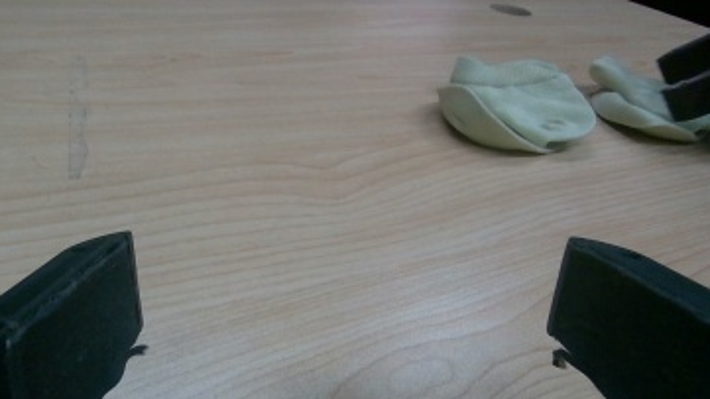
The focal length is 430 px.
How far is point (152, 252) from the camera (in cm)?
17.2
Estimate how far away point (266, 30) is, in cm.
38.9
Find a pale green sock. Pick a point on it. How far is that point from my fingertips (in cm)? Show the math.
Where the fingertips would meet: at (341, 264), depth ≈ 11.4 cm
Pale green sock: at (514, 103), depth ≈ 27.8 cm
Ahead = object depth − fingertip depth = 27.8 − 11.4 = 16.4 cm
Right of the fingertips ≈ 12.7 cm
Down from the fingertips ≈ -9.5 cm
Distance = √(ahead² + right² + down²) = √(16.4² + 12.7² + (-9.5)²) = 22.8 cm
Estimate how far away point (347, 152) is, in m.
0.240
